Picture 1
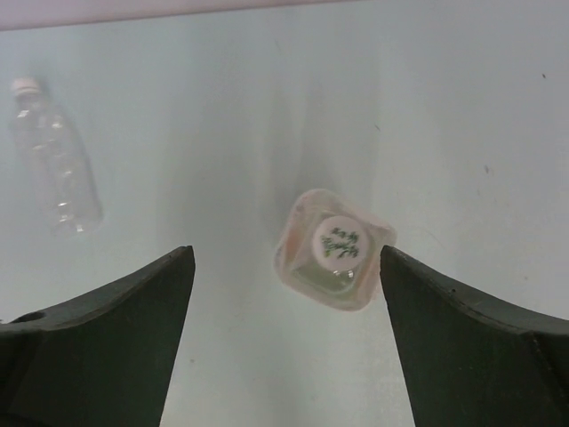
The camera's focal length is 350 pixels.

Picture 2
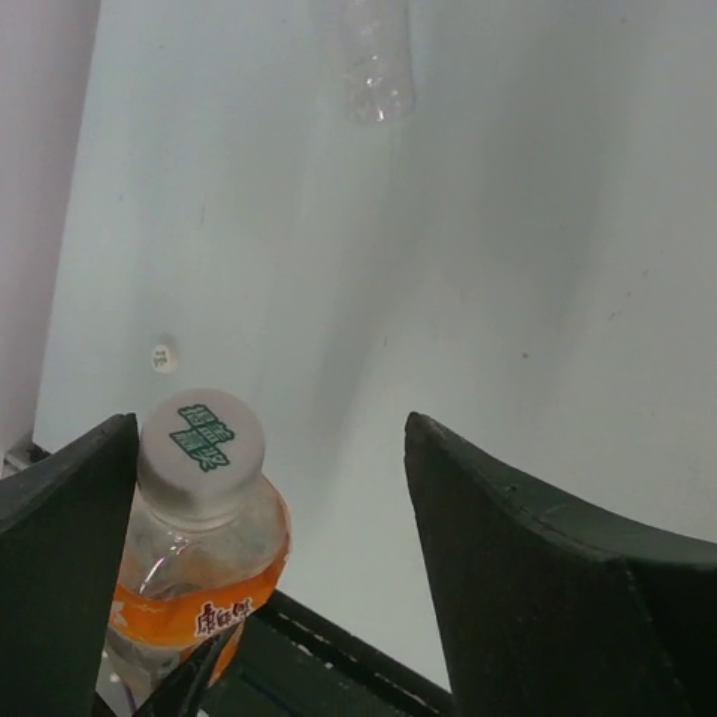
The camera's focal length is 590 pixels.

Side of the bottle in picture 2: left.
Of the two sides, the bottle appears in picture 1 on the left.
